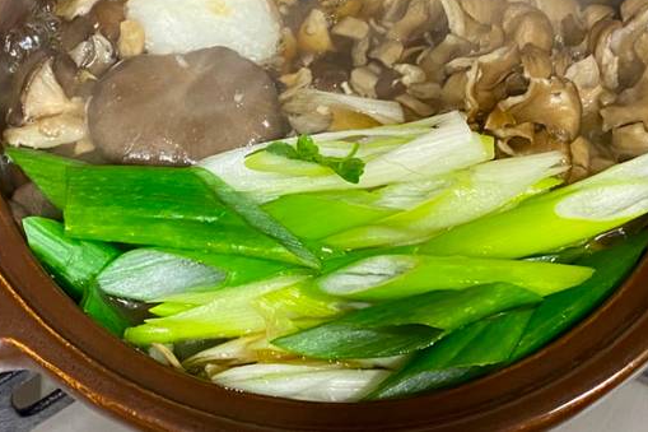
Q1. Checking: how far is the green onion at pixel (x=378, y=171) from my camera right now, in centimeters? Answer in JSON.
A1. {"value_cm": 41.1}

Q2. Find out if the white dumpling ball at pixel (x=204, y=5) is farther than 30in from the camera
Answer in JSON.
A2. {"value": false}

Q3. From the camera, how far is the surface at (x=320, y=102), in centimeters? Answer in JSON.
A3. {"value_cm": 43.4}

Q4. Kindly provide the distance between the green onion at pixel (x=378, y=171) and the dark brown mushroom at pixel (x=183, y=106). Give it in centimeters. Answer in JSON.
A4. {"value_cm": 6.6}

